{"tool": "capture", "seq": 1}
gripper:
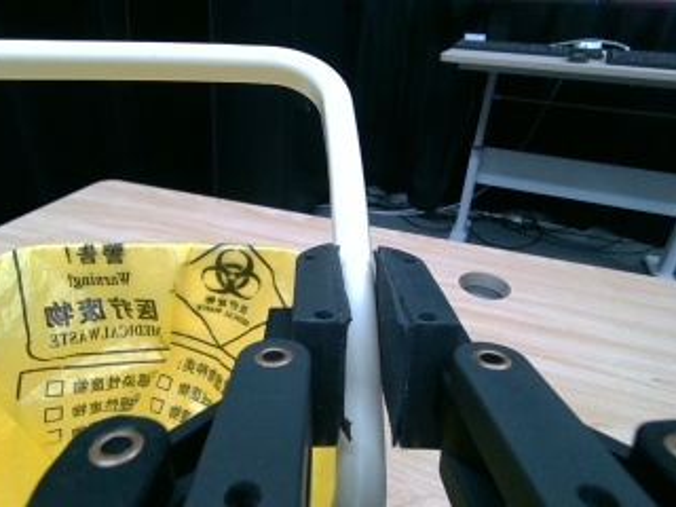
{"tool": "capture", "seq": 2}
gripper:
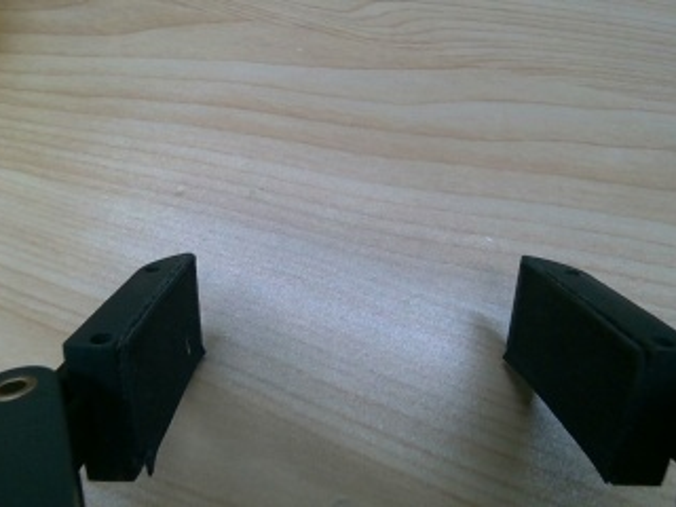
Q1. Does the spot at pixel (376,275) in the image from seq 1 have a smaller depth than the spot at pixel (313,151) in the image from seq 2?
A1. Yes.

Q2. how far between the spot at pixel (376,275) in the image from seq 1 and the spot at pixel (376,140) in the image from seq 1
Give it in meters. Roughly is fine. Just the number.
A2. 2.1

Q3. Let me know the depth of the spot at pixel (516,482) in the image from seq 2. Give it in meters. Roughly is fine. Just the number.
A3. 0.1

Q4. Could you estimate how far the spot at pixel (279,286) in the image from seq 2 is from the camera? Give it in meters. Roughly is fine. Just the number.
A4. 0.1

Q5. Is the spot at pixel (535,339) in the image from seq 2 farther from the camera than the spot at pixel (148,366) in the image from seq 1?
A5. No.

